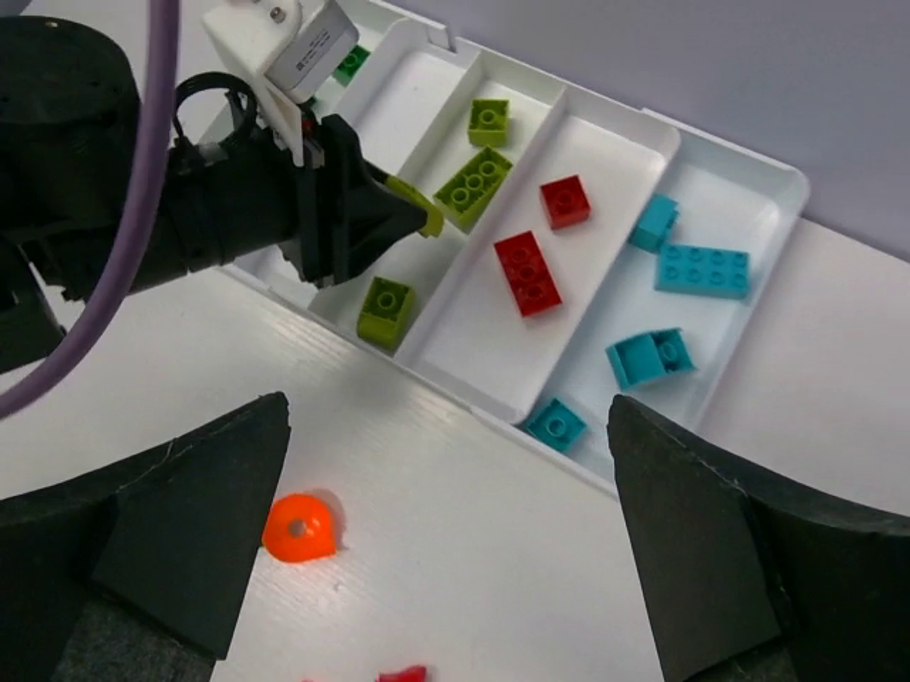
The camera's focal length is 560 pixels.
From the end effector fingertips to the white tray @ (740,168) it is 0.384 m.
